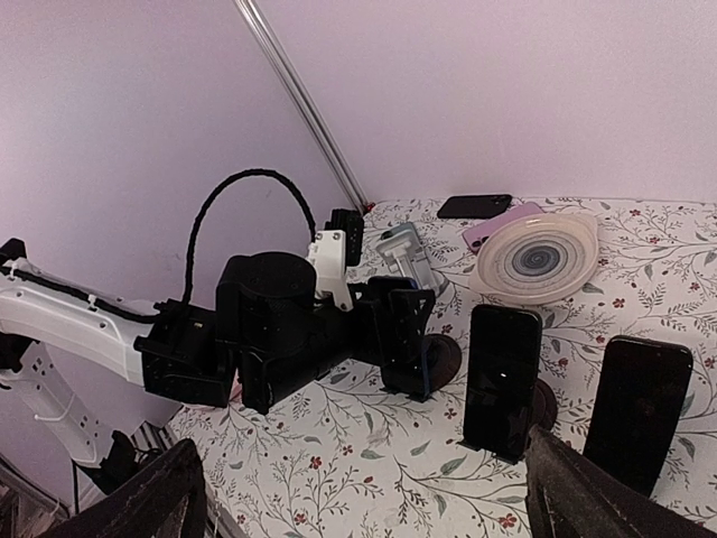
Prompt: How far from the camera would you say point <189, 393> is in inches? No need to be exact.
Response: about 11 in

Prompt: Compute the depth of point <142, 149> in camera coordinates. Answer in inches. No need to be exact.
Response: about 25 in

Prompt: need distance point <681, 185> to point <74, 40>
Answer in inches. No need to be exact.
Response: about 42 in

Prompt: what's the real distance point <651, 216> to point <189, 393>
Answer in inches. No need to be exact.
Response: about 25 in

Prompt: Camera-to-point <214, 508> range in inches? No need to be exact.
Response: about 17 in

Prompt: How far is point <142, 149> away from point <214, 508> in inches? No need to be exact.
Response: about 25 in

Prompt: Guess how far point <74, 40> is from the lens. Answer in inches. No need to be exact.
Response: about 19 in

